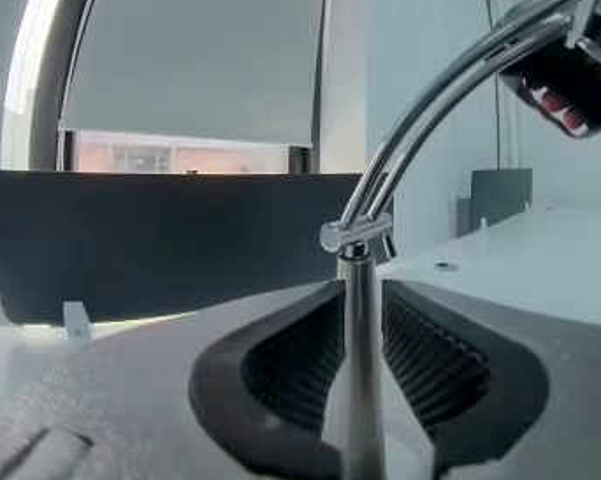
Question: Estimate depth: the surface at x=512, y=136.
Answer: 105.4 cm

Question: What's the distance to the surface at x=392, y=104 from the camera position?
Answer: 67.7 cm

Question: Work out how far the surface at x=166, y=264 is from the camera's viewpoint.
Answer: 45.8 cm

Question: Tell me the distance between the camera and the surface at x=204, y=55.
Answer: 59.5 cm

